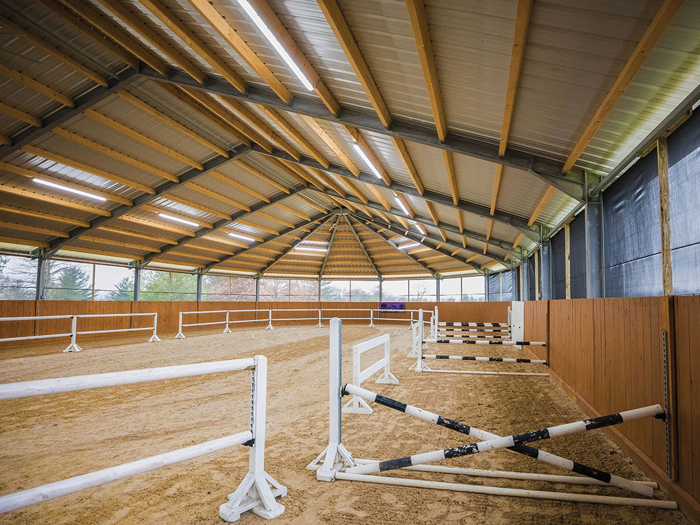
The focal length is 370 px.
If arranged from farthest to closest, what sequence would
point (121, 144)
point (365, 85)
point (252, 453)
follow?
1. point (121, 144)
2. point (365, 85)
3. point (252, 453)

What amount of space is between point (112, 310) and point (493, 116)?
1672 centimetres

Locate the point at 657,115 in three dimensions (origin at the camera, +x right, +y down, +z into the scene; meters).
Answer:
(3.72, -1.78, 4.47)

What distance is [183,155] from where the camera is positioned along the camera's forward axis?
1118 centimetres

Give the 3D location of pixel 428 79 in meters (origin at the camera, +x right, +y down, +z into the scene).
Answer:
(1.03, -2.42, 4.87)

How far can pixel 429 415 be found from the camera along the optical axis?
305cm

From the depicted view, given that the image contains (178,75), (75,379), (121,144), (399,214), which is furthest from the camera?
(399,214)

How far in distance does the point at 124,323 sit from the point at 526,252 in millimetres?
17395

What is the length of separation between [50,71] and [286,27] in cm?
572

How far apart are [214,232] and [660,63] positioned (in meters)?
16.6

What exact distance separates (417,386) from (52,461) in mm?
4921

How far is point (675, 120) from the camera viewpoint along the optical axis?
4072mm

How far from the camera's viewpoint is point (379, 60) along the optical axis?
5.14 metres

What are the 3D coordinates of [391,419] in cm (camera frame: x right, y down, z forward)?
(52, 194, 458)

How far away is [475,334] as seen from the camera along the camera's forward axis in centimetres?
1728

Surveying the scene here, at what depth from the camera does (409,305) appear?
23332 millimetres

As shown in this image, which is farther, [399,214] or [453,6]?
[399,214]

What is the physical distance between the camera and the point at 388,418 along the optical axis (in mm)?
4615

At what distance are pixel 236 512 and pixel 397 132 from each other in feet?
20.6

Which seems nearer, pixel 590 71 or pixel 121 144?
pixel 590 71

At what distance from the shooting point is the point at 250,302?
72.0ft

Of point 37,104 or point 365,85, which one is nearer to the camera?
point 365,85

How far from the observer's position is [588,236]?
670 centimetres
